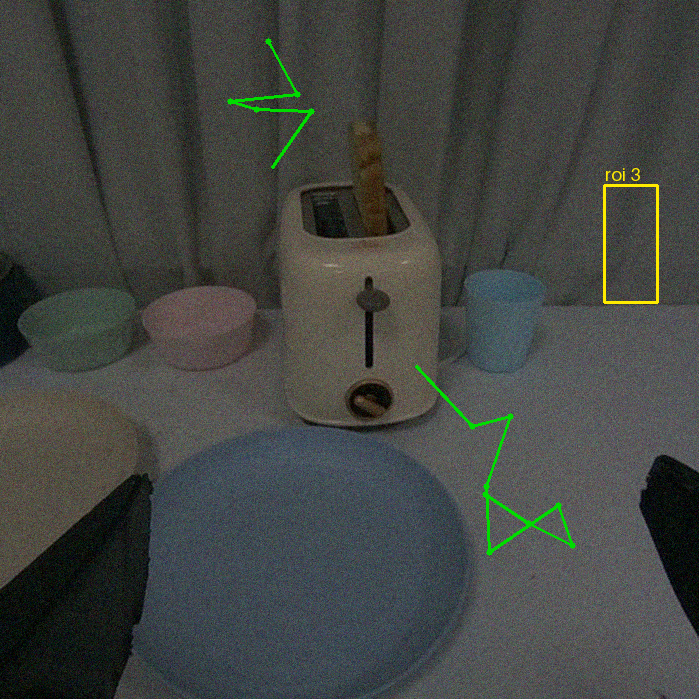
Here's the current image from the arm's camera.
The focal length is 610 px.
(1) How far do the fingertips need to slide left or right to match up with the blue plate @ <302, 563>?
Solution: Left: 0.9 inches.
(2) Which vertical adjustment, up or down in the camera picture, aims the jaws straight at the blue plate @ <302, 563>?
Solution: Down.
